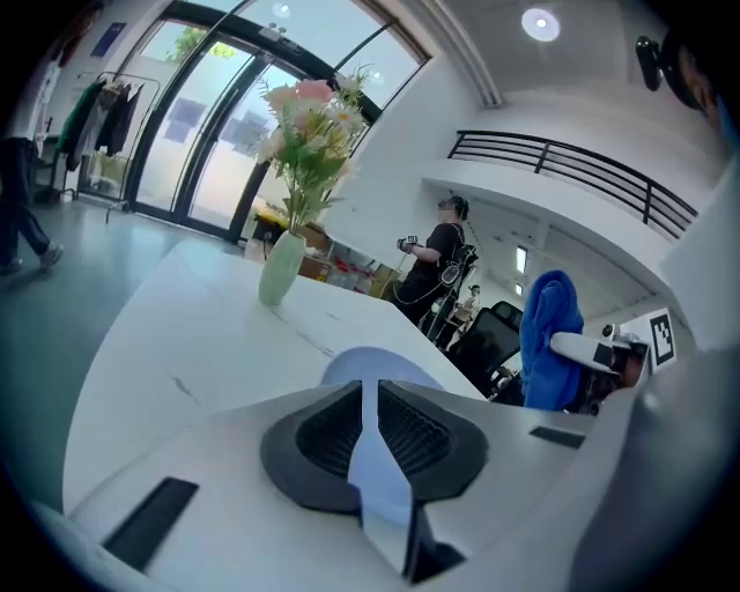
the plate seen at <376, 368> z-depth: 283 mm.
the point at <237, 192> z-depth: 1669 mm.
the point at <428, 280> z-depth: 1300 mm.
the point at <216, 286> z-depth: 232 mm.
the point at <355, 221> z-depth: 2479 mm.
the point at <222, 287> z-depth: 239 mm.
